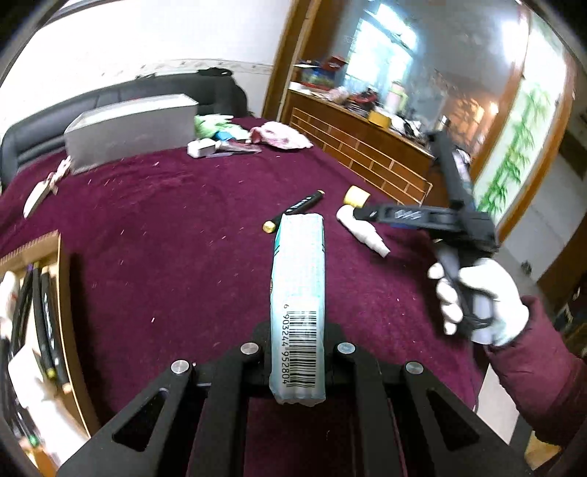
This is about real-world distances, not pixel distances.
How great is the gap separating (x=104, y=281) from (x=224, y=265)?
5.41 inches

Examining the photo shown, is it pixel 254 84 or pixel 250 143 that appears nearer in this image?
pixel 250 143

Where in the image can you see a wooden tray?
(62, 293)

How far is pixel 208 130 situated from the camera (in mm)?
462

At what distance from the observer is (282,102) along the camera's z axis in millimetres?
1320

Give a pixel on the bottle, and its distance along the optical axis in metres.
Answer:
(361, 229), 0.307 metres

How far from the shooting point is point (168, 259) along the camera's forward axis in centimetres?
21.5

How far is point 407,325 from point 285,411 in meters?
0.171

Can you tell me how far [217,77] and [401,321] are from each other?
1.643m

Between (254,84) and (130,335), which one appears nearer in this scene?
(130,335)

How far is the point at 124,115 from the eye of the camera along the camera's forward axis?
265 mm

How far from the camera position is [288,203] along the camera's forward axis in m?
0.344

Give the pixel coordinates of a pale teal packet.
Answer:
[298,278]

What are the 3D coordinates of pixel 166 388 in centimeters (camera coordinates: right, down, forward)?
(-4.0, 4.4, 5.2)

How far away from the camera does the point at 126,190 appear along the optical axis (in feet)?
0.887

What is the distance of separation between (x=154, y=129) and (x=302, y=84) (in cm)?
108.6

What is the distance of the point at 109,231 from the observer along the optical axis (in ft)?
0.694

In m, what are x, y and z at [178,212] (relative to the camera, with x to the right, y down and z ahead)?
(-0.153, -0.047, 0.268)

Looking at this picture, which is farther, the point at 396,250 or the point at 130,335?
the point at 396,250

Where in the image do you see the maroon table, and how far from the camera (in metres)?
(165, 228), 0.244 metres

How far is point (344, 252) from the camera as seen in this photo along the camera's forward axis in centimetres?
29.5

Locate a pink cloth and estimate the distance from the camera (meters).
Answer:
(280,133), 0.484 meters

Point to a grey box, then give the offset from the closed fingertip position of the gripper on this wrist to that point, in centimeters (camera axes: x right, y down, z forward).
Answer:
(128,128), offset (-30.8, -25.6, 15.8)
